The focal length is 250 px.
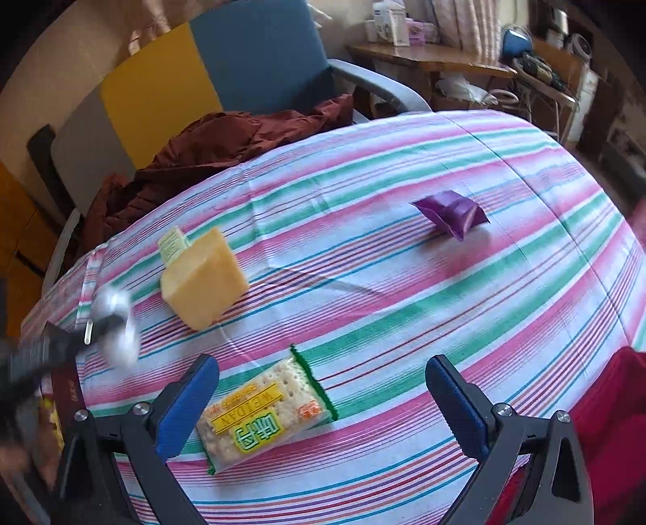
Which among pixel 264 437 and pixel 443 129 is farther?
pixel 443 129

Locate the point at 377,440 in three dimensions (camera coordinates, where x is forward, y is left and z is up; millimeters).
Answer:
(141, -37, -107)

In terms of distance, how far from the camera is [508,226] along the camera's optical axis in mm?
197

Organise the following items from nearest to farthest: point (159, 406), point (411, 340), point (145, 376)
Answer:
1. point (159, 406)
2. point (411, 340)
3. point (145, 376)

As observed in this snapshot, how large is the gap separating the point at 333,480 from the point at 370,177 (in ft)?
0.944

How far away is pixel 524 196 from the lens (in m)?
0.210

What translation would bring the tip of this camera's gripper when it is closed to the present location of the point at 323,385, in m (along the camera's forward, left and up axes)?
(0.039, 0.000, -0.037)

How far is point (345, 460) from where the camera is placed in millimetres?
137

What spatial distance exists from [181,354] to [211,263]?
0.319ft

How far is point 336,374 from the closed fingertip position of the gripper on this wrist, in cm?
5.1

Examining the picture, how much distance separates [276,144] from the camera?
0.360 meters

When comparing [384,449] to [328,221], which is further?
[328,221]

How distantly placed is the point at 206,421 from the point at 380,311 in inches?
6.21

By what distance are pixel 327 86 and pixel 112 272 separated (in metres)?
0.811

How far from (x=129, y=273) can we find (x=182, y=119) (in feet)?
2.116

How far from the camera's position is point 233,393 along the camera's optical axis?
0.158 m

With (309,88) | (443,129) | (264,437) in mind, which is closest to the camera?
(264,437)

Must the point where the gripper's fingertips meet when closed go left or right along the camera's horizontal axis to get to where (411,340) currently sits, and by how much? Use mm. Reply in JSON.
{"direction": "right", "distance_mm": 64}

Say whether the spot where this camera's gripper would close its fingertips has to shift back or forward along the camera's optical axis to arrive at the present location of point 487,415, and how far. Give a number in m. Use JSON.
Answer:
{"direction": "back", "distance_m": 0.069}

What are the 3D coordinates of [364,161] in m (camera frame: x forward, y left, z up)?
(0.274, -0.052, 0.147)

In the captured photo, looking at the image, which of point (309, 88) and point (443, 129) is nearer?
point (443, 129)

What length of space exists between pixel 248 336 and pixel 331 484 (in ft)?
0.440

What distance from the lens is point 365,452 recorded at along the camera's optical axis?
0.452ft

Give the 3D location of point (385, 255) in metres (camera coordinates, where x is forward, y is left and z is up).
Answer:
(0.209, -0.054, 0.024)

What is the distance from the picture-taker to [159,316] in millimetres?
224

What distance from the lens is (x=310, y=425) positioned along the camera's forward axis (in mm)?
142

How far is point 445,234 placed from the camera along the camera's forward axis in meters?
0.207
